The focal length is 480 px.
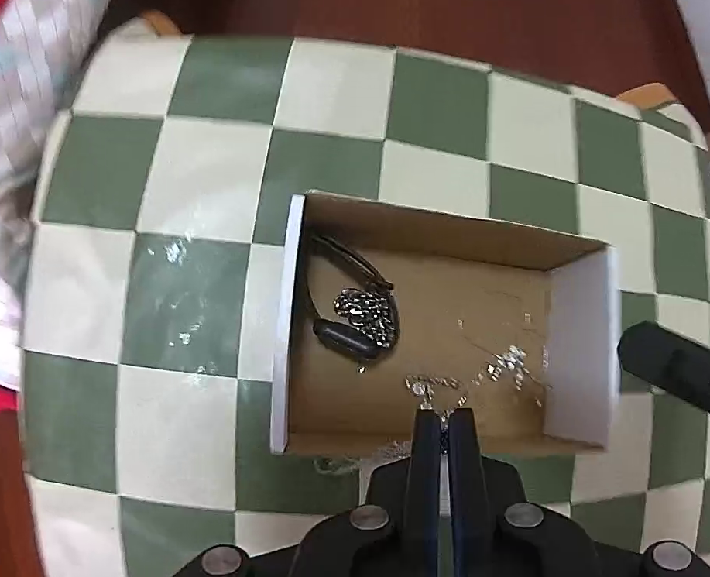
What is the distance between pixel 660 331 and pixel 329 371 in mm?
190

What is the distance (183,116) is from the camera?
0.291 meters

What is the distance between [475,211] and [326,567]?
0.277 meters

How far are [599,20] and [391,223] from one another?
112.7 cm

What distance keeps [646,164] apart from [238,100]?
13.15 inches

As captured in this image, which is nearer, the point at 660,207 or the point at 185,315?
the point at 185,315

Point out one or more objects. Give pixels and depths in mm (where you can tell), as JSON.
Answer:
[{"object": "open cardboard box", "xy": [591, 345], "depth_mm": 252}, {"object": "green-and-cream checkered worktop", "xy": [189, 314], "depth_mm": 272}, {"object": "thin silver chain", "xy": [429, 392]}, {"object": "black watch", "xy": [355, 307], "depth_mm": 279}]

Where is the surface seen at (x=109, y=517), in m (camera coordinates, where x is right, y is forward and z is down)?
(-0.159, 0.243, 0.138)

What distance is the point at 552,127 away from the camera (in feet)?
1.093

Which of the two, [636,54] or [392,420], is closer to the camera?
[392,420]

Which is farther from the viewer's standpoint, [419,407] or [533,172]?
[533,172]

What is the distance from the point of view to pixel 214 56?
301 millimetres

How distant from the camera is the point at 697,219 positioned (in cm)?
34.7

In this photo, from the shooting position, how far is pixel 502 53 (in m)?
0.879

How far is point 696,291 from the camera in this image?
0.333m

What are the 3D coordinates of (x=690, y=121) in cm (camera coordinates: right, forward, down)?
(34.1, 38.2, -18.0)

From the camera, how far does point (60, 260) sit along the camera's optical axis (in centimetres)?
26.3

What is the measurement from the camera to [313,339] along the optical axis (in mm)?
280
